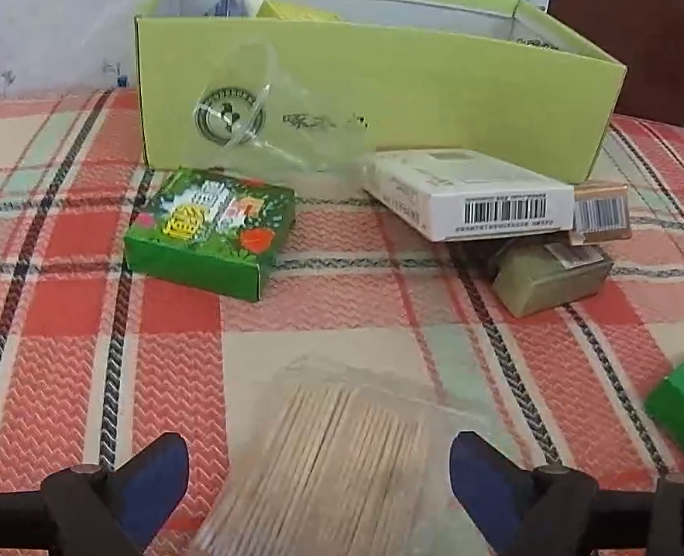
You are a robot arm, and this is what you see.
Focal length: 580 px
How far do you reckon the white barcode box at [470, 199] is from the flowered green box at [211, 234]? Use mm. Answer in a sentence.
The white barcode box at [470, 199] and the flowered green box at [211, 234] are 105 mm apart.
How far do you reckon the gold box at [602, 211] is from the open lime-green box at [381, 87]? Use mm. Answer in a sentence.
The gold box at [602, 211] and the open lime-green box at [381, 87] are 127 mm apart.
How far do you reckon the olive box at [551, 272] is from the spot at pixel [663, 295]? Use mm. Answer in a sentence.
The olive box at [551, 272] and the spot at pixel [663, 295] are 95 mm apart.
